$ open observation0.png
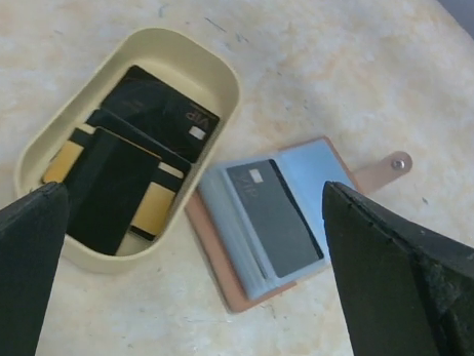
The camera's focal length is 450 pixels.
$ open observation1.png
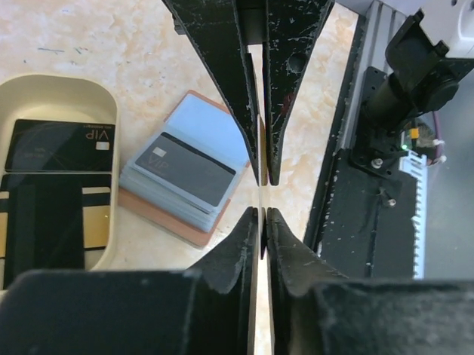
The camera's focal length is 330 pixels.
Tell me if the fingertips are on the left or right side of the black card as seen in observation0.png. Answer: right
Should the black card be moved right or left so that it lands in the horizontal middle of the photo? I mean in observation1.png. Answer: right
